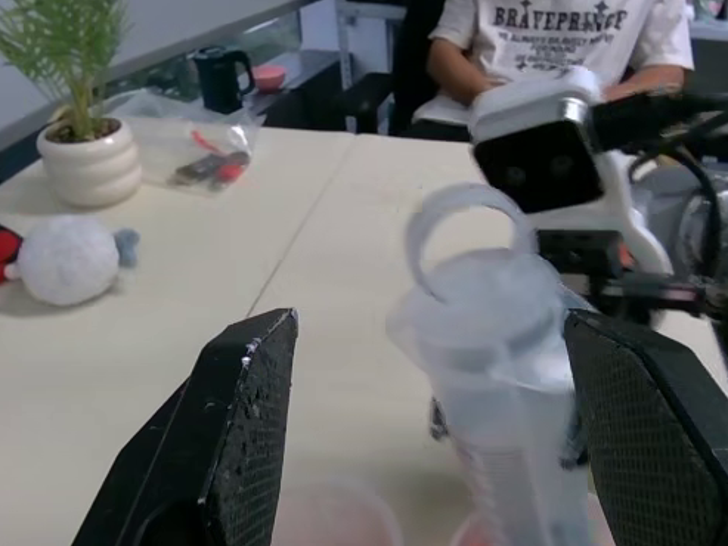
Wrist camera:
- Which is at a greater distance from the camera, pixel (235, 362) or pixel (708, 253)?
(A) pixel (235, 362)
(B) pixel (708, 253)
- B
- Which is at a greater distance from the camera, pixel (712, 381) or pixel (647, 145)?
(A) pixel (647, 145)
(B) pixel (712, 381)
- A
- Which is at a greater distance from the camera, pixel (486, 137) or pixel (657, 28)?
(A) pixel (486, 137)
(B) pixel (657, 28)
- B
